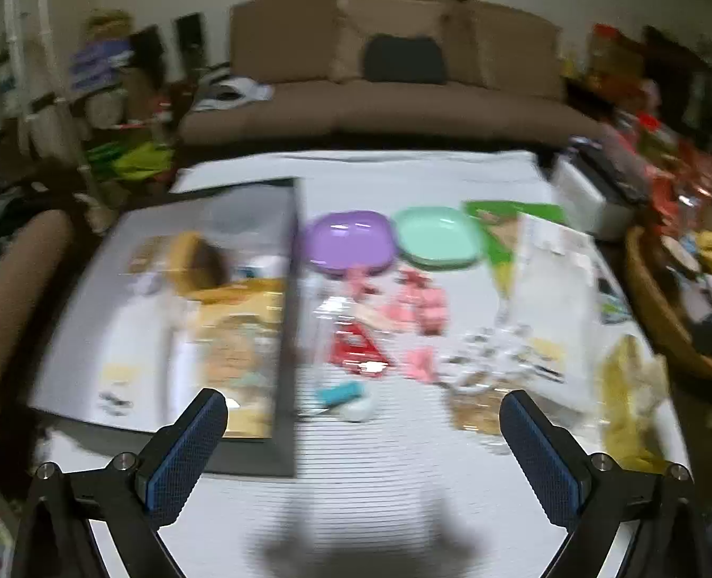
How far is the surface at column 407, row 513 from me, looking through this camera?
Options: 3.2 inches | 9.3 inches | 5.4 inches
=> 9.3 inches
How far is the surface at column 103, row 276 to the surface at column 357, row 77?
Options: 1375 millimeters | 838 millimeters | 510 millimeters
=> 1375 millimeters
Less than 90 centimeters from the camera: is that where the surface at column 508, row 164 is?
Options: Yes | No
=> Yes
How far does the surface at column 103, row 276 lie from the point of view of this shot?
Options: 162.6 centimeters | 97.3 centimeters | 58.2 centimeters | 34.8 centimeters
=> 34.8 centimeters
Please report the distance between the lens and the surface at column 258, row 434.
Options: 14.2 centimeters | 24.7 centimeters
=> 24.7 centimeters
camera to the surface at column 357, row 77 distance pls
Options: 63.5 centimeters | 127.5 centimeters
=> 127.5 centimeters
